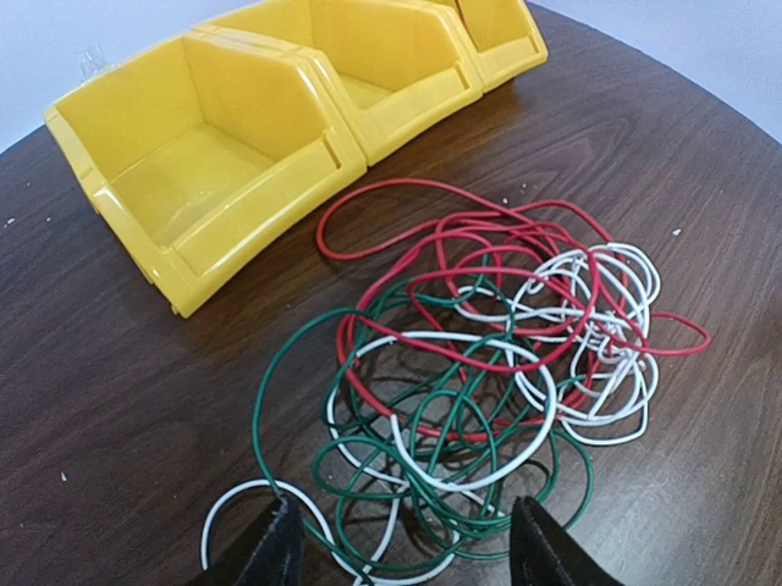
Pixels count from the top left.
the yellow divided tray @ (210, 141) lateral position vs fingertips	left 14.1 centimetres
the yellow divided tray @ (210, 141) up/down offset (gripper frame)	up 8.8 centimetres
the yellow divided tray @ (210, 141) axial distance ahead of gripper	22.1 centimetres
